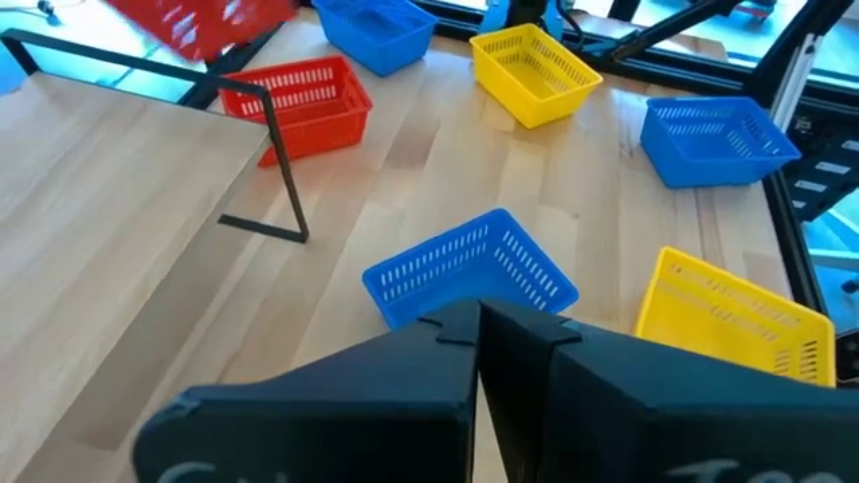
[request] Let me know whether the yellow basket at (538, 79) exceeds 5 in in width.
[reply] Yes
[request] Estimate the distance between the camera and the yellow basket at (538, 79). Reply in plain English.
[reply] The yellow basket at (538, 79) lies at roughly 25.2 in from the camera.
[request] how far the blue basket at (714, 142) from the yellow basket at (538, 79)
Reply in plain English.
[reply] As the crow flies, the blue basket at (714, 142) to the yellow basket at (538, 79) is 10.2 in.
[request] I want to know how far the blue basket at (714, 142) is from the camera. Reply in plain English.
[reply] Along the camera's viewing axis, the blue basket at (714, 142) is 23.4 in out.
